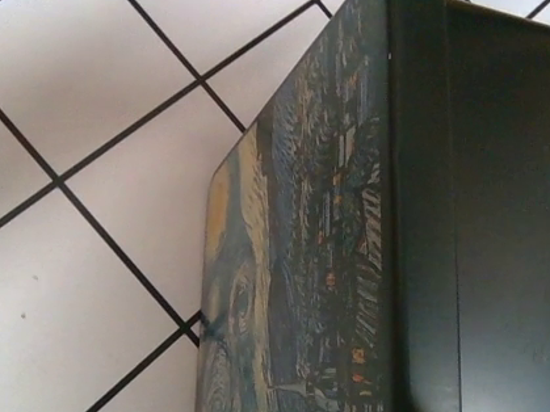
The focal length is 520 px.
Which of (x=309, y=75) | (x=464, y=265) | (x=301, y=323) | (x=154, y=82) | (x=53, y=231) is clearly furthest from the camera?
(x=154, y=82)

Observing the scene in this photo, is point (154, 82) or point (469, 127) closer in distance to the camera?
point (469, 127)

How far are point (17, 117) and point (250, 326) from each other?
0.561 feet

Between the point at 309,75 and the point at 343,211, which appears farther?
the point at 309,75

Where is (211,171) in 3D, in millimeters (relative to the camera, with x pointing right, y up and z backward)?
(-35, 19, -292)

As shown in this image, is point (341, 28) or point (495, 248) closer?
point (495, 248)

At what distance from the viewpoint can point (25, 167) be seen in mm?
259

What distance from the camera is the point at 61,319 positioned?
0.24 metres

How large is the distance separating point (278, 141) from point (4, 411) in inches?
7.03

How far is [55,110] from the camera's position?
0.27m

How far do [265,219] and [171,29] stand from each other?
0.555 feet

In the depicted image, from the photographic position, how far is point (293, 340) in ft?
0.49

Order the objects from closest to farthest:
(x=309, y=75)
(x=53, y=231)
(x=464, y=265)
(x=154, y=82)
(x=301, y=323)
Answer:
1. (x=464, y=265)
2. (x=301, y=323)
3. (x=309, y=75)
4. (x=53, y=231)
5. (x=154, y=82)

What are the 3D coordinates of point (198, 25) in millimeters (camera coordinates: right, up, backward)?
(-45, 106, -313)

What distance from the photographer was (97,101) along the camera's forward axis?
0.921 ft

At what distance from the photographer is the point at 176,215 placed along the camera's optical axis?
27.8cm

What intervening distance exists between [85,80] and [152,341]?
0.477 ft

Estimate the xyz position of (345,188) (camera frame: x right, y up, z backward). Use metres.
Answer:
(0.017, 0.004, -0.132)

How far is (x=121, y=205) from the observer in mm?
270

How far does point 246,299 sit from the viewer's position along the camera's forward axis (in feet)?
0.65

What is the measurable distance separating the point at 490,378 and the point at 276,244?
3.24 inches

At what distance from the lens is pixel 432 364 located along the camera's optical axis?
0.343 feet

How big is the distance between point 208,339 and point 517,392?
0.16 m
